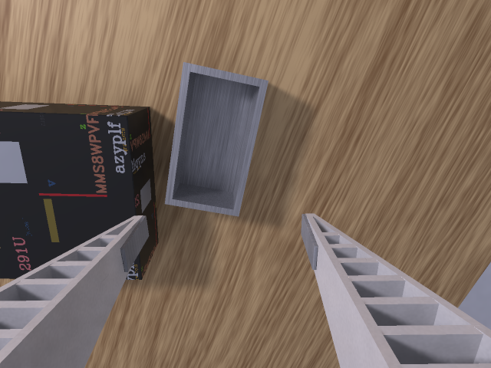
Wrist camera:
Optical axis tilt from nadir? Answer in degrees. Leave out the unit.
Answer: 20
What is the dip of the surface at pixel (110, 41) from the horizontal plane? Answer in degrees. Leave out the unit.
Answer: 0
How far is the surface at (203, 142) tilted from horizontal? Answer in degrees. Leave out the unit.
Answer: 0
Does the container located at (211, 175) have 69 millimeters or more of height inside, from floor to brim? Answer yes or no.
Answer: no
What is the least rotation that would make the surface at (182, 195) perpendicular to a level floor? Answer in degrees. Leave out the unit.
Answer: 0
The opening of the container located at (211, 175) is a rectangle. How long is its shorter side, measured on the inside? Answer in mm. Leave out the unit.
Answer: 63
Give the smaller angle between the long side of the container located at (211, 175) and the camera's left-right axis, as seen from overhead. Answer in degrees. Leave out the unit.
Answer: 78
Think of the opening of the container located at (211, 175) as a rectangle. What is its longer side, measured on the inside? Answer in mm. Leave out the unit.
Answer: 124
